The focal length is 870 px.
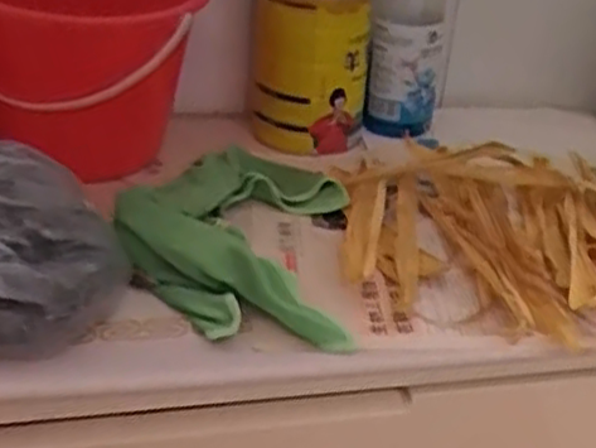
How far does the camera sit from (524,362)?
55.4 cm

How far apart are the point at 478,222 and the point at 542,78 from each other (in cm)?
35.6

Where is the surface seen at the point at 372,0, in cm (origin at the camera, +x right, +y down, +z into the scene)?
(6.6, -19.9, 76.4)

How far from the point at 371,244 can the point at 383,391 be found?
0.348 feet

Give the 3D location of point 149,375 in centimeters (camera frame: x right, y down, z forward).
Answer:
(-8.4, 8.6, 50.1)

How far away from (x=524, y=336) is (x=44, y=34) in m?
0.392

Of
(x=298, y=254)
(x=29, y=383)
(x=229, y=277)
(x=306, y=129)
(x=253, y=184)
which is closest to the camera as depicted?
(x=29, y=383)

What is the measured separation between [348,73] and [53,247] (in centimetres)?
33.9

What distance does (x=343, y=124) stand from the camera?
785 mm

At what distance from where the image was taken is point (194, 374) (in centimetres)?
49.9

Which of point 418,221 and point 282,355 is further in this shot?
point 418,221

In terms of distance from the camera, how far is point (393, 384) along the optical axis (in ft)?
1.802

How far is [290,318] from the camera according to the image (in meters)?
0.529

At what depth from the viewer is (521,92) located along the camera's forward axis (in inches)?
36.80

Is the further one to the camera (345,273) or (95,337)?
(345,273)

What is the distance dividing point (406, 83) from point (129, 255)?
338 mm

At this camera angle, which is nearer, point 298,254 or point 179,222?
point 179,222

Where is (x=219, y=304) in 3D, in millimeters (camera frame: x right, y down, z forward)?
(-49, 50, 550)

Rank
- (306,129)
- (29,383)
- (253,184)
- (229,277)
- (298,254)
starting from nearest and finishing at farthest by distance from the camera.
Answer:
(29,383) → (229,277) → (298,254) → (253,184) → (306,129)

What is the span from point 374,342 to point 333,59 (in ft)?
0.946

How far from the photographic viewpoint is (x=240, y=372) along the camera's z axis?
1.671 feet

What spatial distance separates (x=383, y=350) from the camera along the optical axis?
0.537 metres

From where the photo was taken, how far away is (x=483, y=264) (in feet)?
1.973
